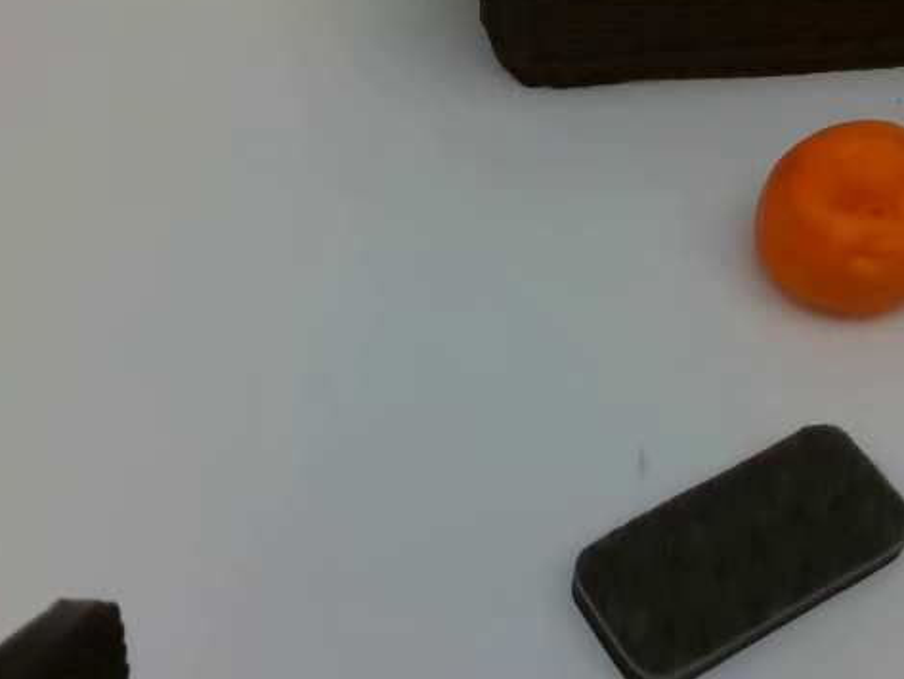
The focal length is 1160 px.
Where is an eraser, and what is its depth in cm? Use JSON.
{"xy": [746, 553], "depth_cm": 37.9}
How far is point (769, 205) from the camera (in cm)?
44.0
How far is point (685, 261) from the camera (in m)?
0.468
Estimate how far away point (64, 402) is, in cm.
42.9
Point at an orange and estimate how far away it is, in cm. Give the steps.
Position in the image: (862, 213)
Edge pixels: (860, 121), (860, 318)
Size in the image = 318 - 121 = 197 px
Real size ≈ 7.5 cm
Depth = focal length · real size / size in the image = 1160 · 7.5 / 197 = 44.2 cm
